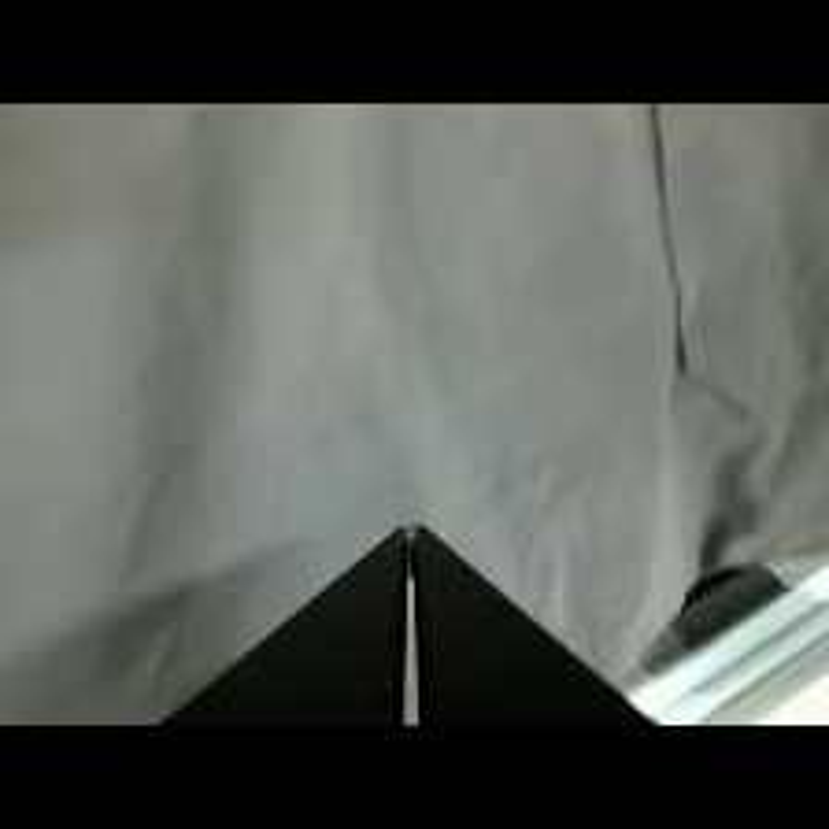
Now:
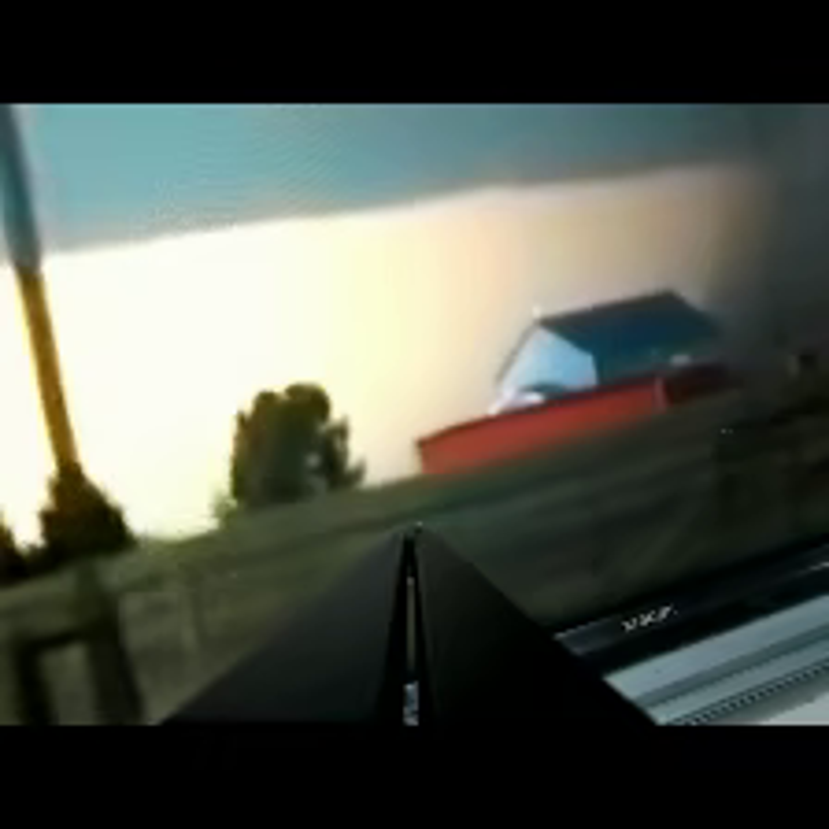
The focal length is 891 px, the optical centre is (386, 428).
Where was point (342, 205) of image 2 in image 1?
out of view
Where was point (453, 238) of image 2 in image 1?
out of view
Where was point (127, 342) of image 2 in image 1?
out of view
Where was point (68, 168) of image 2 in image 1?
out of view
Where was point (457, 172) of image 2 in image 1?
out of view
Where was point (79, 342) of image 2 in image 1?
out of view
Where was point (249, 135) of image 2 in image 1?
out of view
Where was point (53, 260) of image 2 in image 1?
out of view
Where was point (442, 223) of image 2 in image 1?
out of view
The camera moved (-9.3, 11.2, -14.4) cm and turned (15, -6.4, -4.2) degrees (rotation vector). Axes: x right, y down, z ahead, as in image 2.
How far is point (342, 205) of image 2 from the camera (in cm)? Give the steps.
Same point in image 1: out of view, so can't triangulate
Depth ≈ 31.5 cm
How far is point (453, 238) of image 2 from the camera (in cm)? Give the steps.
Same point in image 1: out of view, so can't triangulate
Depth ≈ 33.2 cm
